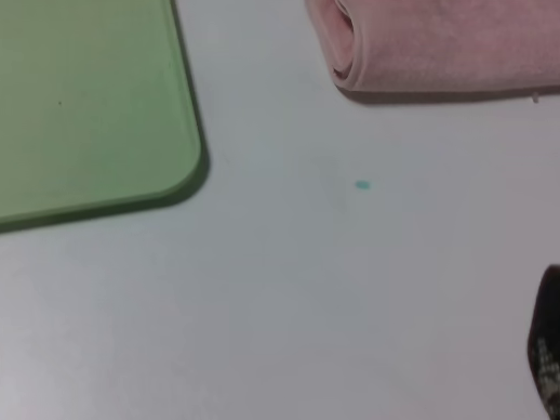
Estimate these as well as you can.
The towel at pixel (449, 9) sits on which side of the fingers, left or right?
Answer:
right
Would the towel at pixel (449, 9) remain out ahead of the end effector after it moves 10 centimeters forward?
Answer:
yes
